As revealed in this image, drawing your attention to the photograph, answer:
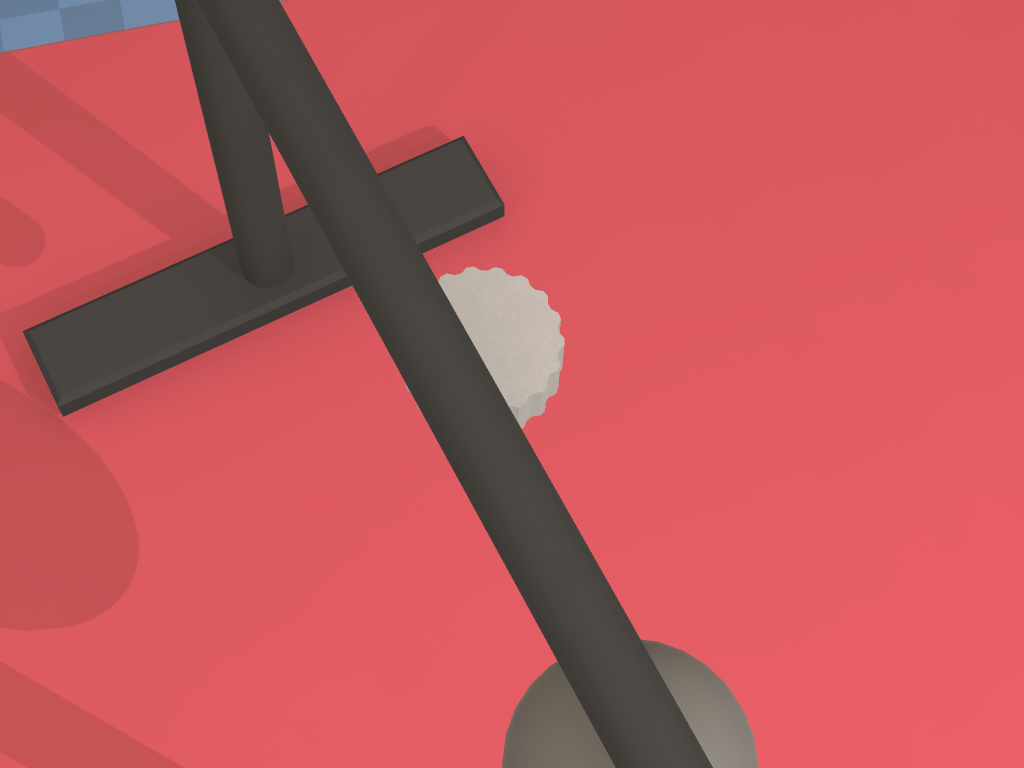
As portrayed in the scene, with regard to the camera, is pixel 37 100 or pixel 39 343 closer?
pixel 39 343

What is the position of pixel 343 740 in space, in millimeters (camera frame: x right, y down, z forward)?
(-51, 108, 594)

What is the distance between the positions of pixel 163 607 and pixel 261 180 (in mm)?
137

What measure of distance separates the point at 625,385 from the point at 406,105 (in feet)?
0.422

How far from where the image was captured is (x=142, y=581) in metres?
0.613

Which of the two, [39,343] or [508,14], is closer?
[39,343]

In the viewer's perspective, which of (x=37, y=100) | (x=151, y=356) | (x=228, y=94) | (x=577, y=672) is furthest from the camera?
(x=37, y=100)

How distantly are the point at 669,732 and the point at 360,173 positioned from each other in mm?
142

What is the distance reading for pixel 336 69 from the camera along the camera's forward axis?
27.12 inches

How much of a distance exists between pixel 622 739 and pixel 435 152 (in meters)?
0.313

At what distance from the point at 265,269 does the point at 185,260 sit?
0.108 ft

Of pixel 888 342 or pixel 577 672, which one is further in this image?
pixel 888 342

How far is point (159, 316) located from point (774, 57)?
0.766 feet

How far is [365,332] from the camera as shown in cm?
64.8

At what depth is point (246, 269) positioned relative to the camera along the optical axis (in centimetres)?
63.3

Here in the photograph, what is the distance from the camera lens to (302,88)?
1.466 feet

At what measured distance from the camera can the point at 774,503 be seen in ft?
2.056

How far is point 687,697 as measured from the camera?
419 millimetres

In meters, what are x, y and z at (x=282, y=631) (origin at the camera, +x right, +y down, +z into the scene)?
(-0.071, 0.076, 0.607)

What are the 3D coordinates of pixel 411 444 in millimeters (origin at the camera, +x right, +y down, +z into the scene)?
(-32, 19, 633)

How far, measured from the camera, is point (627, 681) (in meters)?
0.393

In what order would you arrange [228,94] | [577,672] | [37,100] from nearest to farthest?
1. [577,672]
2. [228,94]
3. [37,100]

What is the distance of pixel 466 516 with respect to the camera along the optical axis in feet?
2.045
